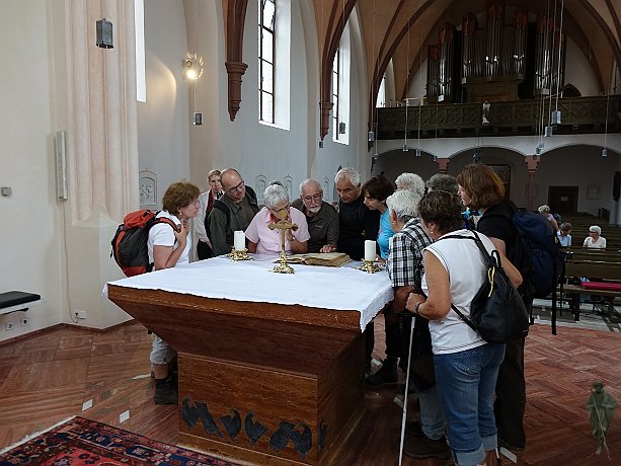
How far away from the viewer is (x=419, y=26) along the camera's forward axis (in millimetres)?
19484

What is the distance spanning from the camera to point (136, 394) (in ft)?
13.1

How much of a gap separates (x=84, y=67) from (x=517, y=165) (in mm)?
19118

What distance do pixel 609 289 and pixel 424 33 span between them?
50.5ft

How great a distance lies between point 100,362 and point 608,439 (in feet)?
13.7

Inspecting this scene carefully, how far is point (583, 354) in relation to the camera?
5137 millimetres

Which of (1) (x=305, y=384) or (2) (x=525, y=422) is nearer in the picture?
(1) (x=305, y=384)

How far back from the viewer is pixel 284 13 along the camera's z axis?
11.7m

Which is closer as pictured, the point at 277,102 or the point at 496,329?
the point at 496,329

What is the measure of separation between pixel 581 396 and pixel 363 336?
74.3 inches

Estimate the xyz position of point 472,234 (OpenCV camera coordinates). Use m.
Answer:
(0.78, 0.01, 2.46)

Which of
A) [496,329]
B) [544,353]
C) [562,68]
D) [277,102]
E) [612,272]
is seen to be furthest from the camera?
[562,68]

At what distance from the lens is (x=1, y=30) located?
16.4ft

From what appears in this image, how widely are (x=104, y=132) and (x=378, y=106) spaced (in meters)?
15.3

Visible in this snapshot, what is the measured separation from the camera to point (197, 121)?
27.5 feet

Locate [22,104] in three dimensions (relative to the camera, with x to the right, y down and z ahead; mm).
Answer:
(-2966, -1321, 5238)

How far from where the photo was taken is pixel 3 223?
512 cm

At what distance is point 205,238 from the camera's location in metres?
5.45

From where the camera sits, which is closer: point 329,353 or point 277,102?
point 329,353

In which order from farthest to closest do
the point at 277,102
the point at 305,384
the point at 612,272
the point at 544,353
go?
1. the point at 277,102
2. the point at 612,272
3. the point at 544,353
4. the point at 305,384

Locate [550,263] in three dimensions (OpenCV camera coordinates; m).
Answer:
(1.41, 0.18, 2.98)

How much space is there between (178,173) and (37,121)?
3.34 meters

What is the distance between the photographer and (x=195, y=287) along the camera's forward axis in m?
2.88
